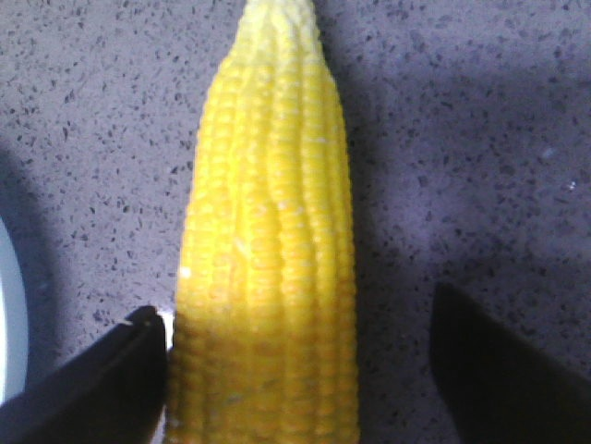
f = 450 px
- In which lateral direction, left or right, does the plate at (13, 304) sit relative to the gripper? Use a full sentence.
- In this image, the plate sits on the gripper's left.
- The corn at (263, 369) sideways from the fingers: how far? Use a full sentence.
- With respect to the gripper tips, the lateral displacement of the corn is 9 mm to the left.
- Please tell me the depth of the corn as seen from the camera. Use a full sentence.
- Seen from the camera, the corn lies at a depth of 102 mm.
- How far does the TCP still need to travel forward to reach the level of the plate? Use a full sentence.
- The plate lies ahead of the gripper tips, along the gripper axis, by 34 mm.
